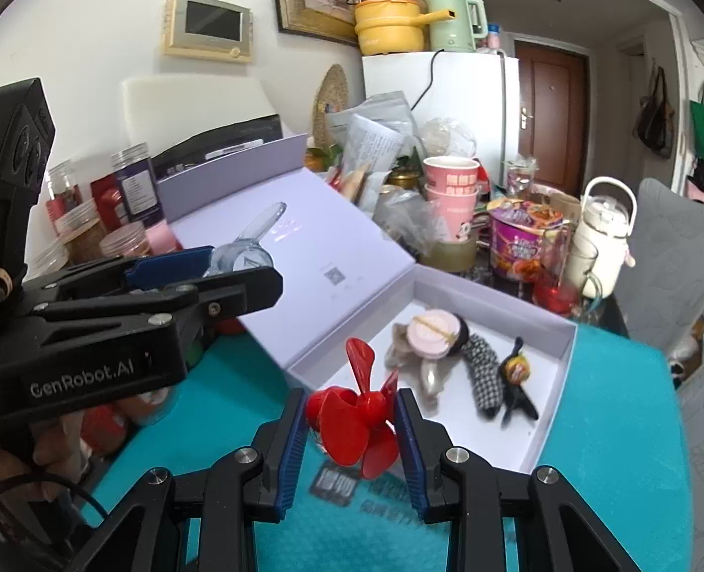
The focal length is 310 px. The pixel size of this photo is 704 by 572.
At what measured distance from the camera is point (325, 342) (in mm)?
290

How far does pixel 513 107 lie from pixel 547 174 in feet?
9.836

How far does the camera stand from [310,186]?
406 millimetres

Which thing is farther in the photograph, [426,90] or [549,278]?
[426,90]

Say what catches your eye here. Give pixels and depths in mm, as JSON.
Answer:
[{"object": "small red plastic propeller", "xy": [353, 419], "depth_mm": 96}, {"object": "round pink compact", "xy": [431, 337], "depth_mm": 285}, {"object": "lollipop", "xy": [515, 369], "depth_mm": 248}]

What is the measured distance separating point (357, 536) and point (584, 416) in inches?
9.87

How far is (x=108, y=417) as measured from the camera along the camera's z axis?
0.782 ft

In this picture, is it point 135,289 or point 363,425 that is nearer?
point 363,425

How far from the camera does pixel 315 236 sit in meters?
0.355

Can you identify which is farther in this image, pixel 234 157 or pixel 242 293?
pixel 234 157

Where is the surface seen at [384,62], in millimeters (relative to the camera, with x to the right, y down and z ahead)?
(103, -732, 800)

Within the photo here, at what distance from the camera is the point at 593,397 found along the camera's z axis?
0.791ft

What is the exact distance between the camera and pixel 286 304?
11.58 inches

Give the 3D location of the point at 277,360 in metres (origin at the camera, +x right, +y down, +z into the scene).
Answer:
(-0.066, 0.065, 0.261)

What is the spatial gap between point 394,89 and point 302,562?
43.39 inches

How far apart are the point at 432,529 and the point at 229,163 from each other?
0.421m

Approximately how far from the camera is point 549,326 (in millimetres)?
288

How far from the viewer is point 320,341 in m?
0.285
